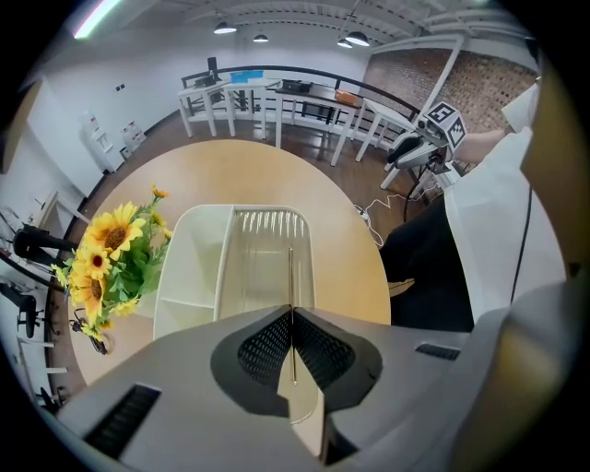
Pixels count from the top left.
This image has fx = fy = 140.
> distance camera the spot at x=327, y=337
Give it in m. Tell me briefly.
Around 0.064 m.
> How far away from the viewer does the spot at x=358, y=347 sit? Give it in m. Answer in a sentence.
It's about 0.048 m away.
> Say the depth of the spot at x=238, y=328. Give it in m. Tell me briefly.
0.065 m or so.
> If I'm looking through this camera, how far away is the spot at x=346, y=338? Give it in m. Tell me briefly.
Looks like 0.056 m.
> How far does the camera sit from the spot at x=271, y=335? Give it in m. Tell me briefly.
About 0.075 m.
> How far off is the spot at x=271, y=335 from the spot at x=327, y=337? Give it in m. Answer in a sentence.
My estimate is 0.035 m.
